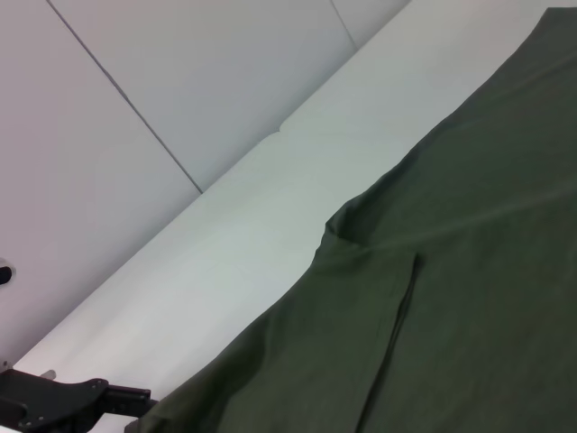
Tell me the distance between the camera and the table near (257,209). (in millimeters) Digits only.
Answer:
720
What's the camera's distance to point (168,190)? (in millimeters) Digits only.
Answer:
875
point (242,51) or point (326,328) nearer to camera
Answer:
point (326,328)
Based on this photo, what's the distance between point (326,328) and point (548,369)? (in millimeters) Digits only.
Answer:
179
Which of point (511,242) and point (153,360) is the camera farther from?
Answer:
point (153,360)
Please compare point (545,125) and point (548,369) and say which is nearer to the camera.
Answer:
point (548,369)
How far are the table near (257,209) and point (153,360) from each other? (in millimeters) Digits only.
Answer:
236
